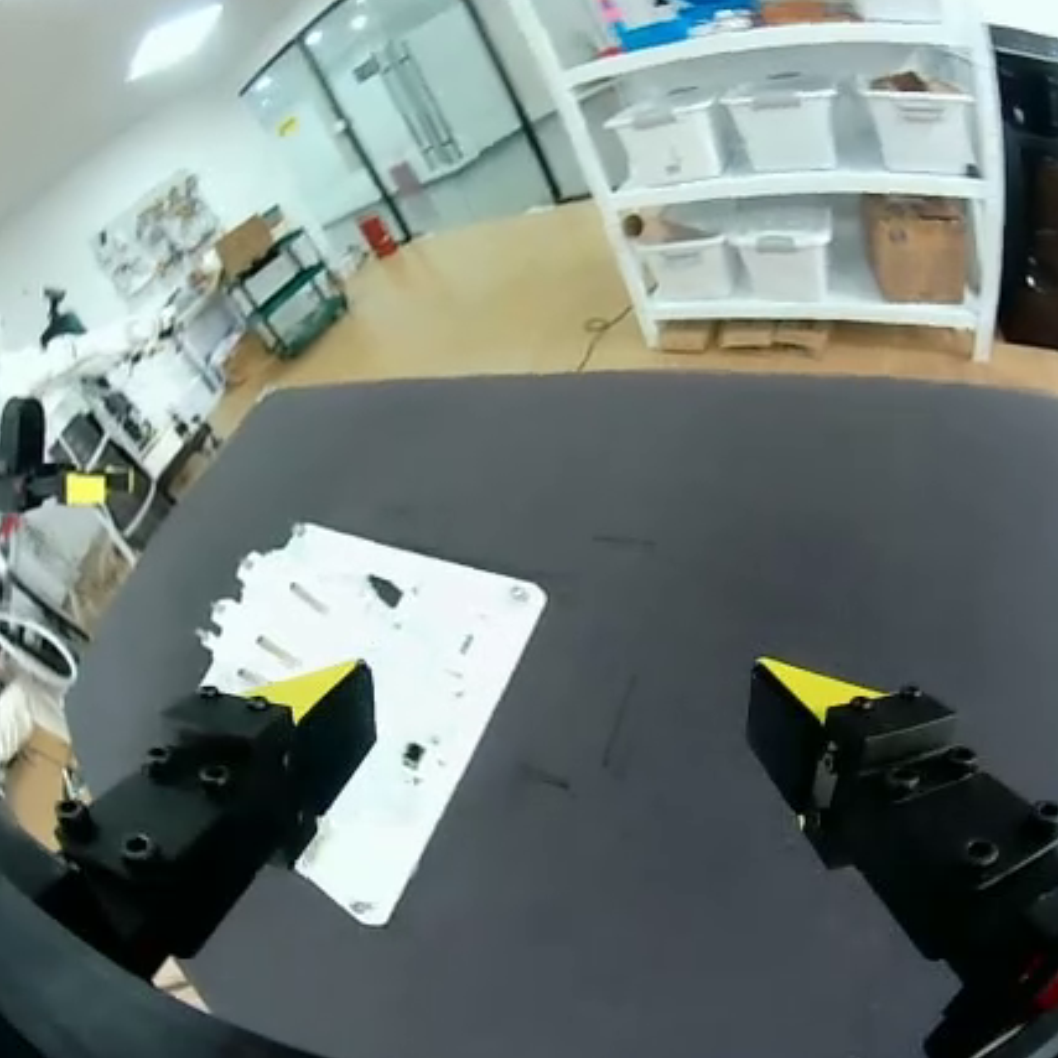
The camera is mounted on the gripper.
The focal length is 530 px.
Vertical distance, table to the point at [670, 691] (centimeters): 0.0
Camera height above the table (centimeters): 28.6
